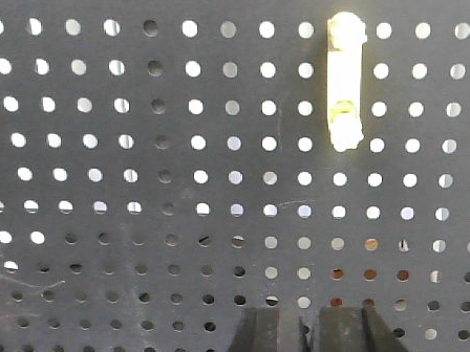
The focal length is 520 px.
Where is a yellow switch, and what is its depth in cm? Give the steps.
Position in the image: (346, 27)
Endpoints: (347, 12), (347, 149)
Apparent size = 149 − 12 = 137 px
Physical size ≈ 5.5 cm
Distance = focal length × physical size / apparent size = 520 × 5.5 / 137 = 20.9 cm
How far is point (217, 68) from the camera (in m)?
0.221
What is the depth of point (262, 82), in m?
0.223
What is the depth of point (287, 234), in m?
0.246
